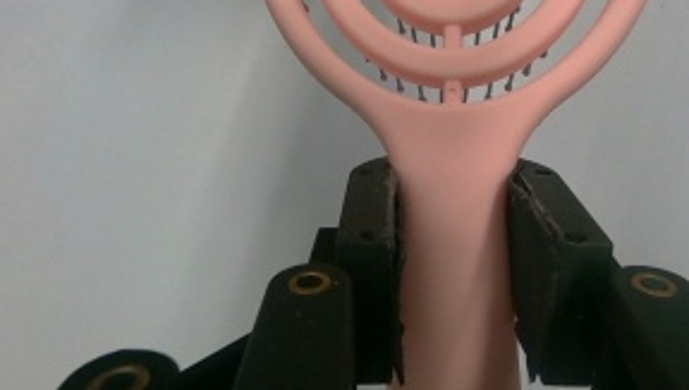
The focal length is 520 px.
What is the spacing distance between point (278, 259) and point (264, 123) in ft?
0.208

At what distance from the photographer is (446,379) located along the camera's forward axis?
0.258 feet

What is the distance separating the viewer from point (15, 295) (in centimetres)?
27.4

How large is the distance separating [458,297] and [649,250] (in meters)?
0.148

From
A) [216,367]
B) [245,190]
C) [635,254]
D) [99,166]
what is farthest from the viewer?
[99,166]

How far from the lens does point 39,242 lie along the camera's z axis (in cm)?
27.5

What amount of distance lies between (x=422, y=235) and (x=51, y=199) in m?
0.251

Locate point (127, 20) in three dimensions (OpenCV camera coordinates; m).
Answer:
(-0.112, -0.091, 0.280)

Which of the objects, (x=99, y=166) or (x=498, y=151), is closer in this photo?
(x=498, y=151)

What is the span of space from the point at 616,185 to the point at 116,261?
0.741 ft

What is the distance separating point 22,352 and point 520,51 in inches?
10.91

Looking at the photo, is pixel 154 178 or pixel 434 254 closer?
pixel 434 254

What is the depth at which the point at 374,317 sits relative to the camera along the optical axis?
0.070 metres

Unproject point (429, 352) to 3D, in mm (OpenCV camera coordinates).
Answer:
(13, 24, 79)

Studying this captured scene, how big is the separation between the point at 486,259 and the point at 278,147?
0.174 m

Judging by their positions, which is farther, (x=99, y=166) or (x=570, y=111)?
(x=99, y=166)

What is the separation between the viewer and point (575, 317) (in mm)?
63

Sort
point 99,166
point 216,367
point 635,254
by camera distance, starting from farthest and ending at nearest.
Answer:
point 99,166 → point 635,254 → point 216,367

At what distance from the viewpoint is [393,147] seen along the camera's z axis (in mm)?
84

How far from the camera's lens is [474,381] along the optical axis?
0.256ft

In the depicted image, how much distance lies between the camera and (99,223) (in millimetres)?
265

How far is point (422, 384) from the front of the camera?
80mm

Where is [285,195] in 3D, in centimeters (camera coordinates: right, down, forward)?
(-2.5, 0.0, 23.8)
